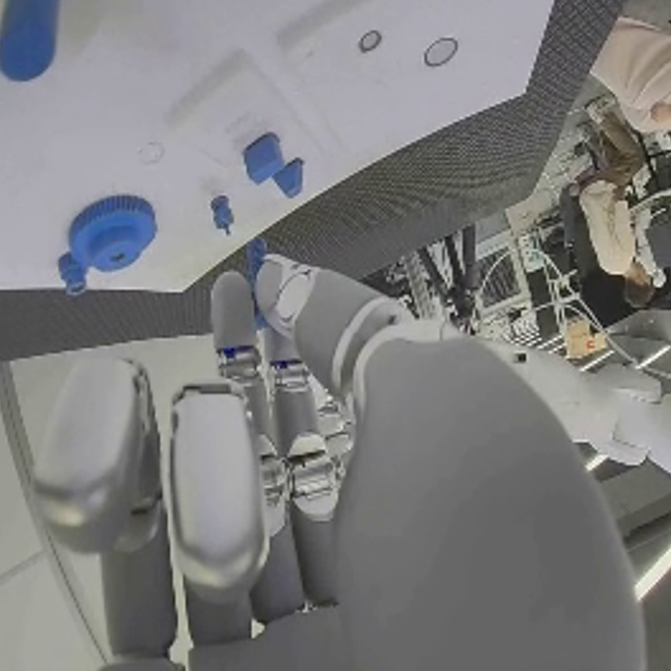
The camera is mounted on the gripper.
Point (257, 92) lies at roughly 17 cm from the camera.
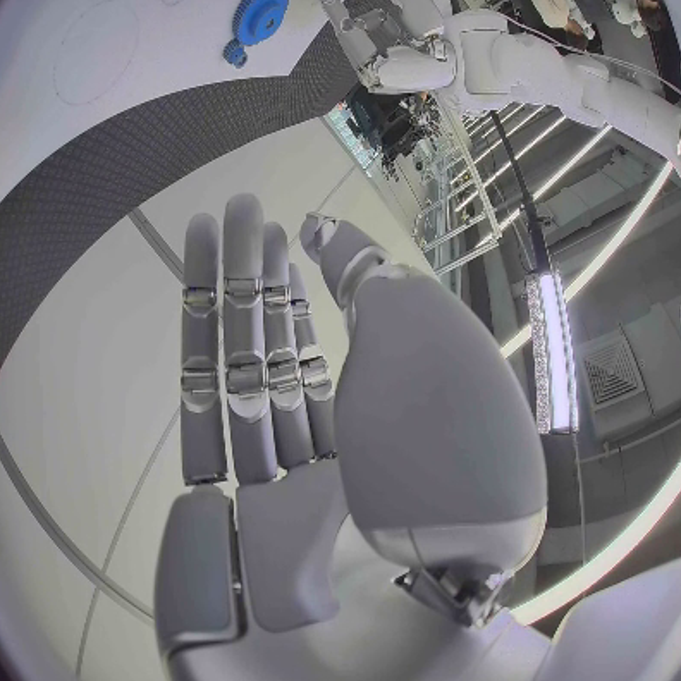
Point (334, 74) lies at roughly 38 cm from the camera.
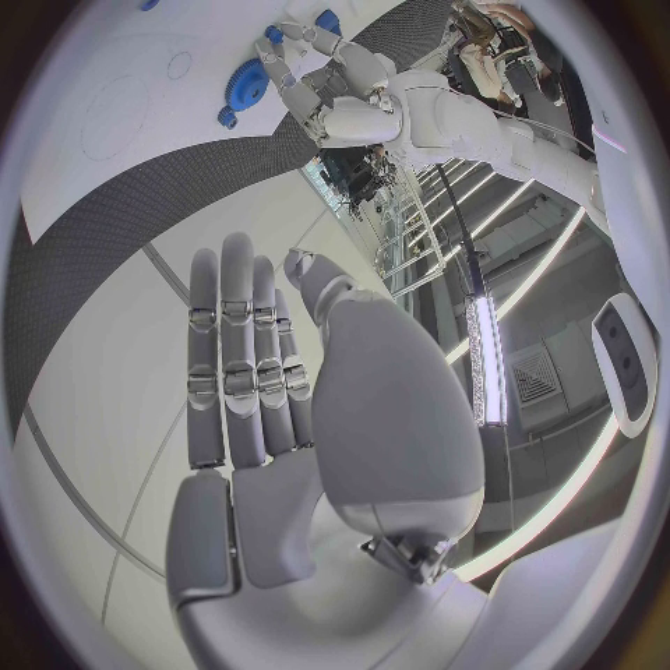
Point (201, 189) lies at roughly 24 cm from the camera.
